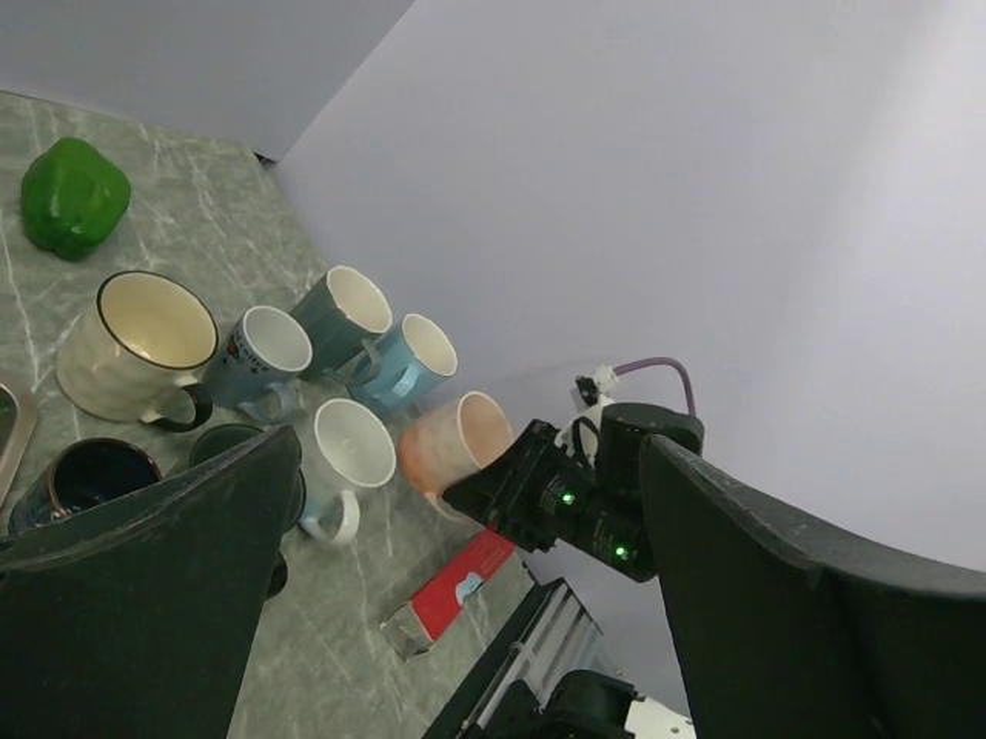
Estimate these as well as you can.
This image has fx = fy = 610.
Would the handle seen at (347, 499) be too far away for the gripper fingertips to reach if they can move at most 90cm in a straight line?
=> nope
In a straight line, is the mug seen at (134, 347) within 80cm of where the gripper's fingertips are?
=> yep
